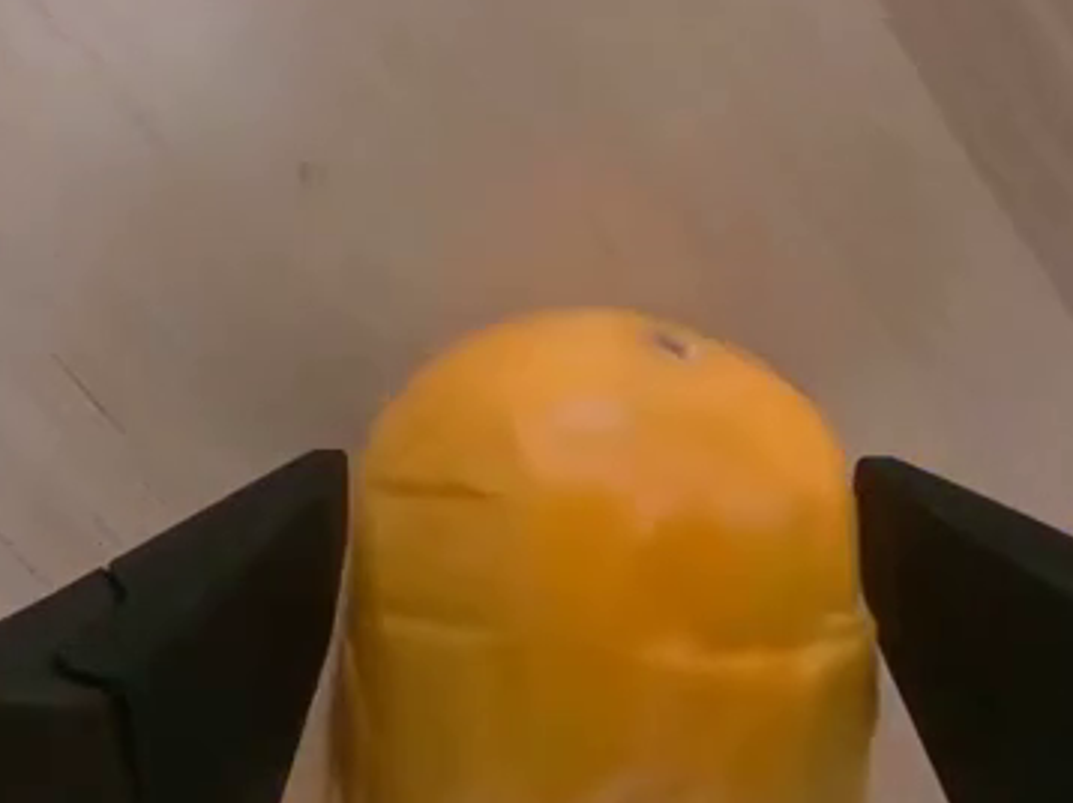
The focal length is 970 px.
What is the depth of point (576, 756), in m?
0.091
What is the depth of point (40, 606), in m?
0.068
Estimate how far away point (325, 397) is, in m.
0.116
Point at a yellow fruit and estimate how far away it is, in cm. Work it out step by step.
Position in the image: (603, 696)
Opposite edges: (352, 584), (855, 584)
Size in the image = 855 − 352 = 503 px
True size ≈ 5.1 cm
Depth = focal length × true size / size in the image = 970 × 5.1 / 503 = 9.8 cm
